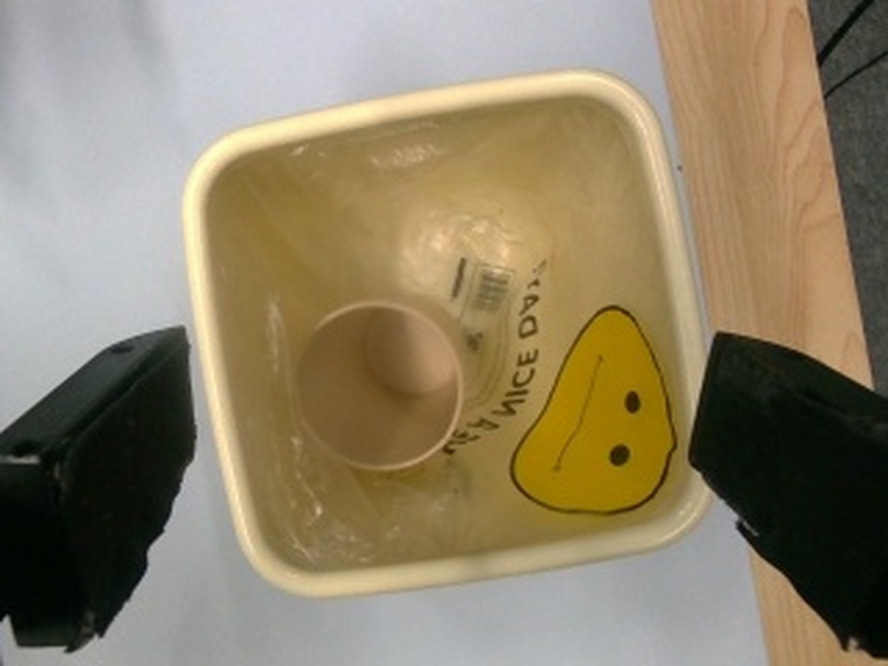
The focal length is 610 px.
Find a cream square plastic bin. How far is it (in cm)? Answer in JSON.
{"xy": [475, 198], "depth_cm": 29.0}
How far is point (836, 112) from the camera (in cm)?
103.5
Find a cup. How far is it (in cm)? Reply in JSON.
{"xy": [356, 420], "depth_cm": 25.7}
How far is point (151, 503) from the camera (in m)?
0.08
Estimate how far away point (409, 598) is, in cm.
34.7
